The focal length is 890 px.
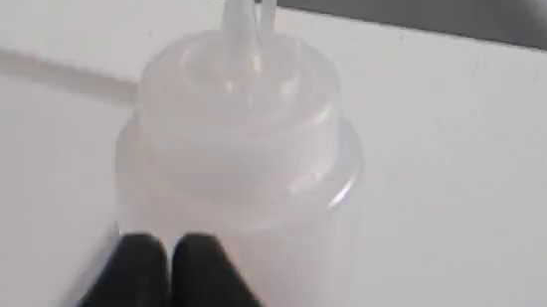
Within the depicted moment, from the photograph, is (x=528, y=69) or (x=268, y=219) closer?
(x=268, y=219)

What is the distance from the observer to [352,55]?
568mm

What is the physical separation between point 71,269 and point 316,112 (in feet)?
0.64

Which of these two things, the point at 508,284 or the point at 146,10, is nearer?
the point at 508,284

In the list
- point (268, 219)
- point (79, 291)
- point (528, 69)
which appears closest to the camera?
point (268, 219)

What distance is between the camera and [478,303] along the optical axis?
416mm

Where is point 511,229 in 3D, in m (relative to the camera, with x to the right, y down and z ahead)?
(0.115, 0.036, 0.458)

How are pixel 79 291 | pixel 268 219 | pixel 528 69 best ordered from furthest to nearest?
pixel 528 69
pixel 79 291
pixel 268 219

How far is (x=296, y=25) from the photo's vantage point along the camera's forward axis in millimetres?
592

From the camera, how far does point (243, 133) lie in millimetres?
236

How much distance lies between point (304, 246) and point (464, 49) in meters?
0.37

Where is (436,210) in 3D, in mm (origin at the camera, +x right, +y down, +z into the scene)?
(80, 28, 462)

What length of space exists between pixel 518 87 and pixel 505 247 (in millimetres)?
145

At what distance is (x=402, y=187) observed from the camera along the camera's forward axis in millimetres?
473

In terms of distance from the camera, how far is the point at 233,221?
0.763 feet

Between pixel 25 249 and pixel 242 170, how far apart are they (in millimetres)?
210

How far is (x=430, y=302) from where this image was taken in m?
0.41

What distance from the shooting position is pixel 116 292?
96 millimetres

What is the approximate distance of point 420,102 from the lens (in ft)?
1.75

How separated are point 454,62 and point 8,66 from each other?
27.6 centimetres

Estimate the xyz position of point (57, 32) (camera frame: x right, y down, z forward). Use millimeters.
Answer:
(-139, -78, 558)

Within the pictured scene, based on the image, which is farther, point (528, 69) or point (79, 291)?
point (528, 69)

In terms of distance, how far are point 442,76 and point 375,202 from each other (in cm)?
13.3
